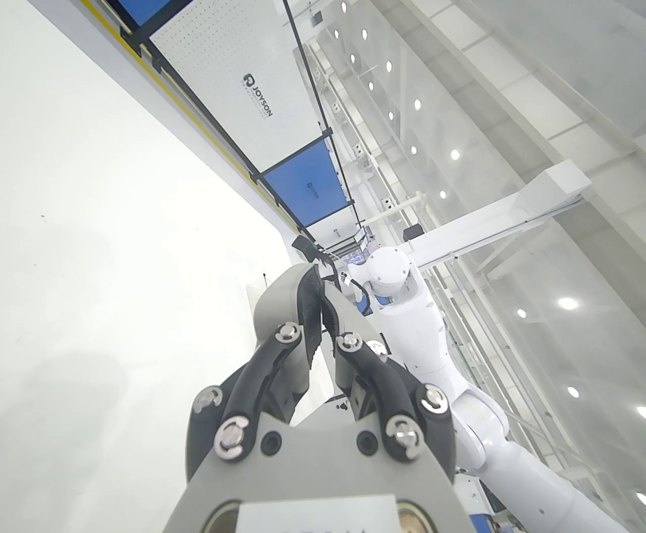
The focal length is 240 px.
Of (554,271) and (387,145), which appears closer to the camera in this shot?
(554,271)

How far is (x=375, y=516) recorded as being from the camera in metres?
0.05

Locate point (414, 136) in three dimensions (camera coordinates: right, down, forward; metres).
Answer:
(1.940, -2.984, 4.637)

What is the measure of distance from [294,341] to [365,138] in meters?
6.07

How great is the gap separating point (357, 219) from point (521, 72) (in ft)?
9.06

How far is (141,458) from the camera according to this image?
0.618ft

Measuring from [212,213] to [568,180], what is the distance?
4.09 metres

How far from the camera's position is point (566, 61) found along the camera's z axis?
219.7cm

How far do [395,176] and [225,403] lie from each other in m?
5.85

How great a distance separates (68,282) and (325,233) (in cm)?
374.5

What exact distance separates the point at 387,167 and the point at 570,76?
10.312 feet

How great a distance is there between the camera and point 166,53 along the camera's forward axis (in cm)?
159.6

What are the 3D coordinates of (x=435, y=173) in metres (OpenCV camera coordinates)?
(2.349, -2.196, 4.593)

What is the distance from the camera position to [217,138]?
212.9 centimetres

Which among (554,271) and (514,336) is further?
(514,336)

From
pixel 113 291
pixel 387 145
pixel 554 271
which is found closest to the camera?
pixel 113 291

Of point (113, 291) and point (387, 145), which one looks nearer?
point (113, 291)

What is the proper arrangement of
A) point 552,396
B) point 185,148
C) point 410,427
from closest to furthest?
point 410,427 → point 185,148 → point 552,396

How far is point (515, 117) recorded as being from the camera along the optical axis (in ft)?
9.73

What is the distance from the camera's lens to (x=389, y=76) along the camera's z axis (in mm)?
4428

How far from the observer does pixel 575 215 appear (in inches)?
116.22

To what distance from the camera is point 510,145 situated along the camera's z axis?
3.25 meters

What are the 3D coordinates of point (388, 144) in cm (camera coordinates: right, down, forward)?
(155.1, -310.0, 508.7)
